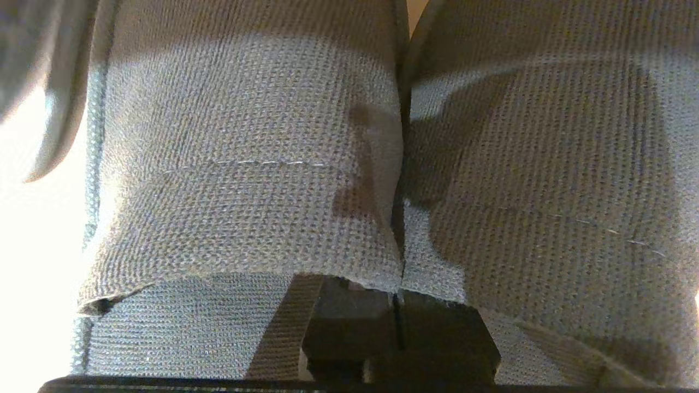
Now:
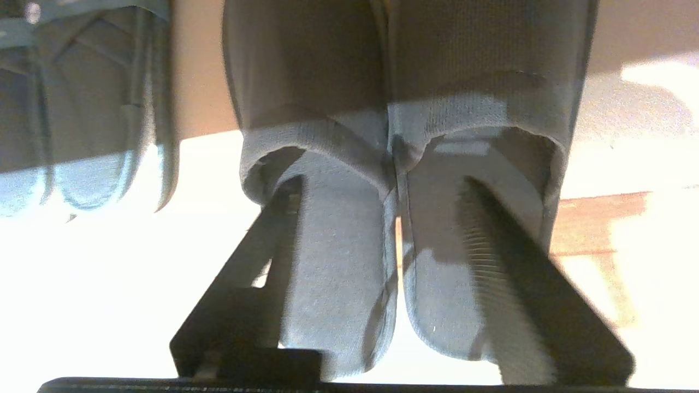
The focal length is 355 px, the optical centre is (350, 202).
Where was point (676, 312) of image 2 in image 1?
out of view
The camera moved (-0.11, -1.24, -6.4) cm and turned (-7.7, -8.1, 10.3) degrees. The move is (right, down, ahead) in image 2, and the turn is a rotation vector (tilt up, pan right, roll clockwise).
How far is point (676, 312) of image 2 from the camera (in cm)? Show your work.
Same point in image 1: out of view, so can't triangulate
Estimated depth: about 26.2 cm
